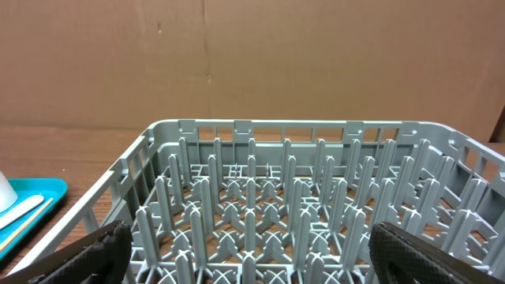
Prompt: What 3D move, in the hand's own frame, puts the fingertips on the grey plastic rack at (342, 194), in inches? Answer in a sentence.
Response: Shift 4.1 in to the right, 4.1 in down and 6.6 in forward.

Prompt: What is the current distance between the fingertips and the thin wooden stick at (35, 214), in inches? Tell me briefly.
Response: Looks like 16.0 in.

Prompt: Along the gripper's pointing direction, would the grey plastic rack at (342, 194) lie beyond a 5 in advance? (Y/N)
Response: Y

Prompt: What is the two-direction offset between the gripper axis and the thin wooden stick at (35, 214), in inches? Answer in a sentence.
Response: To center the thin wooden stick at (35, 214) on the tool axis, the gripper moves 11.9 in to the left and 6.7 in down.

